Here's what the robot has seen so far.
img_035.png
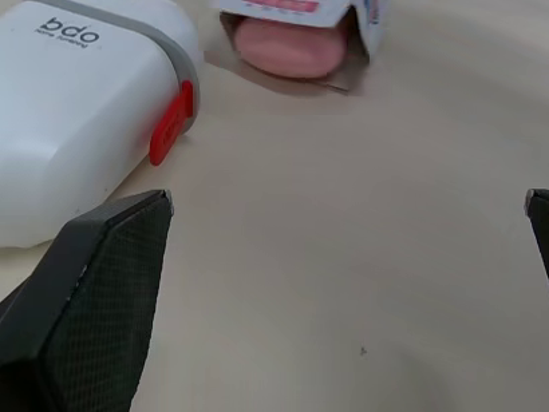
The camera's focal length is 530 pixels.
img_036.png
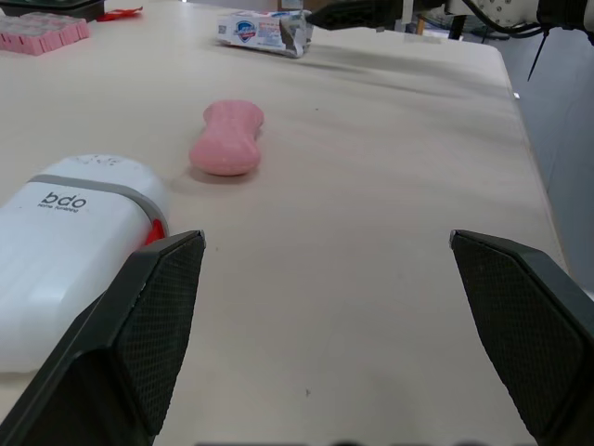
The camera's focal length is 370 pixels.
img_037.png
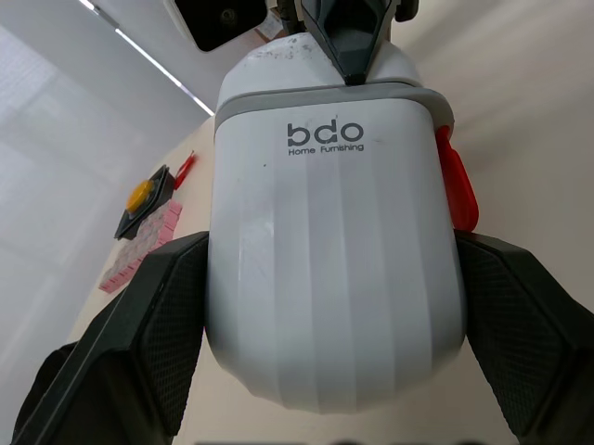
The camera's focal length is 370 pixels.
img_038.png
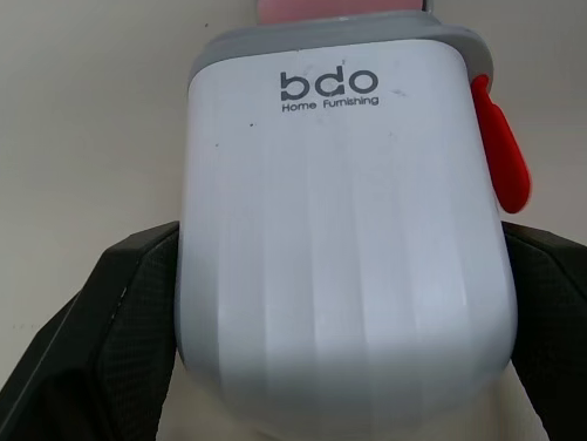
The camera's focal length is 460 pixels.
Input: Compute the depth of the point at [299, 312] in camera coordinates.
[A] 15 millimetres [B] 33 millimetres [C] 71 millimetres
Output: [C] 71 millimetres
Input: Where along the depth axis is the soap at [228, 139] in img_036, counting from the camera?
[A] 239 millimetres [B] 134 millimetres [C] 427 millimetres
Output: [A] 239 millimetres
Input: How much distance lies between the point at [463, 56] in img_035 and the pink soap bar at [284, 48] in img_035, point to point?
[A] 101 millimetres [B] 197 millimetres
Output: [A] 101 millimetres
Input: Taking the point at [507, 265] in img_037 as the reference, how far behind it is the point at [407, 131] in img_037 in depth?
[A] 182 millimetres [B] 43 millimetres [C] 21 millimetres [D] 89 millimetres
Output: [C] 21 millimetres
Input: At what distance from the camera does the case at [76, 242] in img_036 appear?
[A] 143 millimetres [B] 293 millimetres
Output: [A] 143 millimetres
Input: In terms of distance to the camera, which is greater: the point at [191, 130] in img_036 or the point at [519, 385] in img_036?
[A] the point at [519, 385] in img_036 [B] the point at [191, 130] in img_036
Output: [B] the point at [191, 130] in img_036
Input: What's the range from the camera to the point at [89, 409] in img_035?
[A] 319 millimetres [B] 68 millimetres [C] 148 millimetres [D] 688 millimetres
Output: [B] 68 millimetres
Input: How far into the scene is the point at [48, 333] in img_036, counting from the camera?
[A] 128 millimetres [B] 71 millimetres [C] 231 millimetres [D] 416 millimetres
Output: [A] 128 millimetres
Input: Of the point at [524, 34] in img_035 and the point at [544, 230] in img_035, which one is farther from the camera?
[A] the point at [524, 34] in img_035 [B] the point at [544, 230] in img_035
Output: [A] the point at [524, 34] in img_035
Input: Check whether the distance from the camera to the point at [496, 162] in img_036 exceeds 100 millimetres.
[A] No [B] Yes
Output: [B] Yes
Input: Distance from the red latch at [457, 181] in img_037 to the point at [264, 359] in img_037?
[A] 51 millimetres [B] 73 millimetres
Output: [B] 73 millimetres
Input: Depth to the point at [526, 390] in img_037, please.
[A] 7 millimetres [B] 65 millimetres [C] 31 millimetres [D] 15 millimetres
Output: [B] 65 millimetres
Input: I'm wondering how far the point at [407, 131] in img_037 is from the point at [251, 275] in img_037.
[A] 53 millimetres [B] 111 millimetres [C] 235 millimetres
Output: [A] 53 millimetres
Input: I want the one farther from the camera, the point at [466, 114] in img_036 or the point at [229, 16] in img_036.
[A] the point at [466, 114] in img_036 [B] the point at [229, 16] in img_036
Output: [B] the point at [229, 16] in img_036
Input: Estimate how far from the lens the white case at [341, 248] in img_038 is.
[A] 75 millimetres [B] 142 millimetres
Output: [A] 75 millimetres
